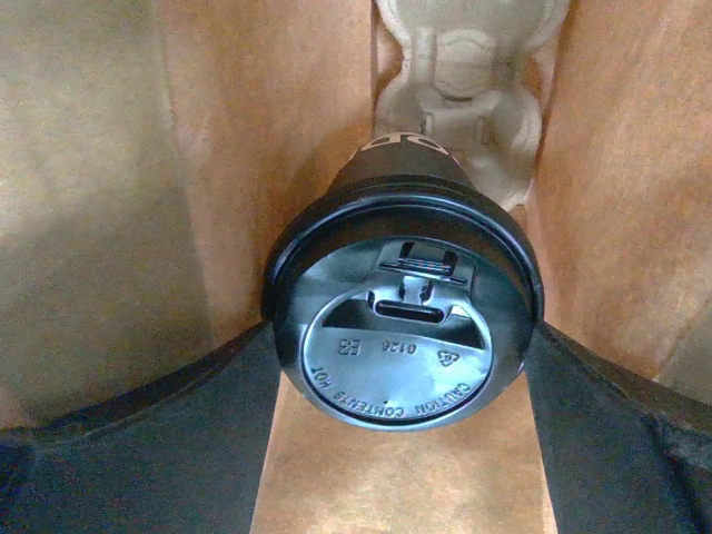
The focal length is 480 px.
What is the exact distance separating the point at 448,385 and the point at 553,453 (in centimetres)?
4.0

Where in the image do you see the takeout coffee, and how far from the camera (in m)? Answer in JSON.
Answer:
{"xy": [402, 278], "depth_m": 0.132}

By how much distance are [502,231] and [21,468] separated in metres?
0.118

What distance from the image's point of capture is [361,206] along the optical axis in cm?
13.7

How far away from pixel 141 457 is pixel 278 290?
0.074 m

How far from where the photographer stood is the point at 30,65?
0.081m

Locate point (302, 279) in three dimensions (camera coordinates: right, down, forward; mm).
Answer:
(-14, 4, 135)

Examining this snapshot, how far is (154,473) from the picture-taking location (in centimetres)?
7.6

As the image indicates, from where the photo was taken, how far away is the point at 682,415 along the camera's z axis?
70 mm

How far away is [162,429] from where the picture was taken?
7.9cm

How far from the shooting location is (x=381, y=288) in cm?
13.3

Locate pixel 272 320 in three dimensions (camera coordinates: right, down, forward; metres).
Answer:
(-0.023, 0.015, 0.140)

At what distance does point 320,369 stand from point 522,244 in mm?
71

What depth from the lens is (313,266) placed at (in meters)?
0.133

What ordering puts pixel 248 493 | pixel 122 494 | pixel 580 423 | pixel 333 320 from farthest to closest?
1. pixel 333 320
2. pixel 248 493
3. pixel 580 423
4. pixel 122 494

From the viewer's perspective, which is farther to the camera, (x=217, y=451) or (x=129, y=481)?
(x=217, y=451)

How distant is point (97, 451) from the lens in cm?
6.3

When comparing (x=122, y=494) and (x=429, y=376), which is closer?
(x=122, y=494)
